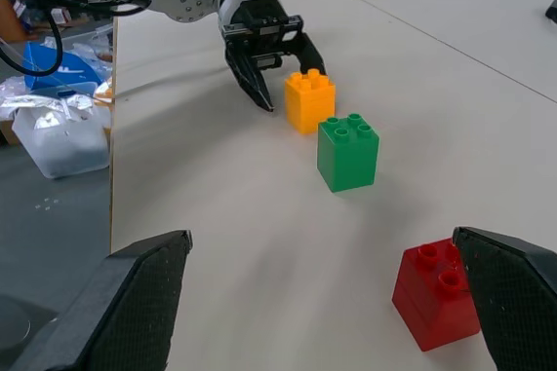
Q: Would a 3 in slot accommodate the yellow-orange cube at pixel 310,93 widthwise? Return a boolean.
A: true
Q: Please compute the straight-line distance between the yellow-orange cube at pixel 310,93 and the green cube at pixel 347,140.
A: About 7.6 cm.
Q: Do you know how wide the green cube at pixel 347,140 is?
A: It's about 4.1 cm across.
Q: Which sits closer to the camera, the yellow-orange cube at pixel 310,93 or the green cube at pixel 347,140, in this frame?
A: The green cube, by the look of it.
